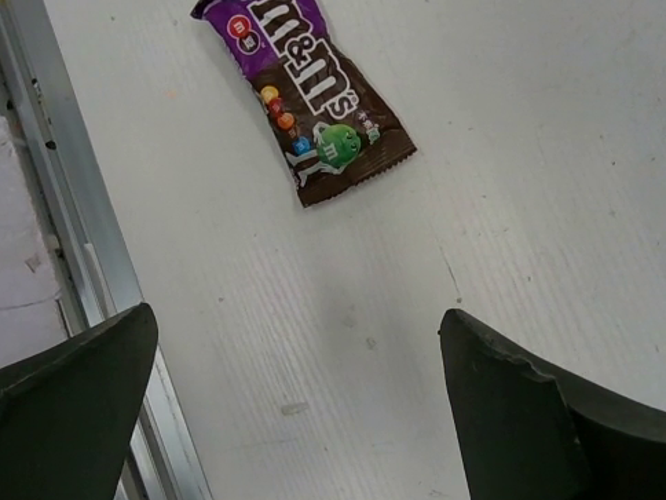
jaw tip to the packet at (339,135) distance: 13.6 centimeters
